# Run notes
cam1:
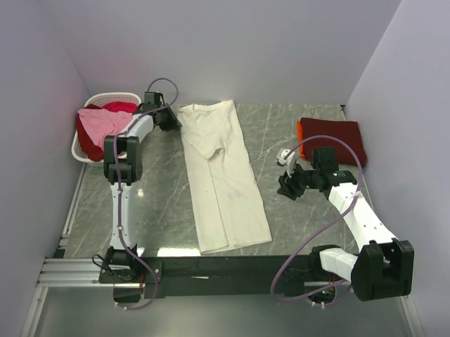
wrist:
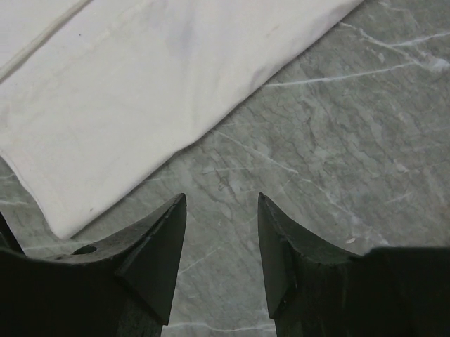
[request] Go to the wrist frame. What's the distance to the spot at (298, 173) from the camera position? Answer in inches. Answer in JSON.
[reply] {"result_in": 10}
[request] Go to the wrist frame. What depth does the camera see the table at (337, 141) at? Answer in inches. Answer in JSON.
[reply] {"result_in": 10}
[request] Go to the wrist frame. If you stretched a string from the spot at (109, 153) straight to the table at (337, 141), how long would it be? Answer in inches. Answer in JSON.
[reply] {"result_in": 8}
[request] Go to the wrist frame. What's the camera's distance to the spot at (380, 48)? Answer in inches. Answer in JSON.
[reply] {"result_in": 10}
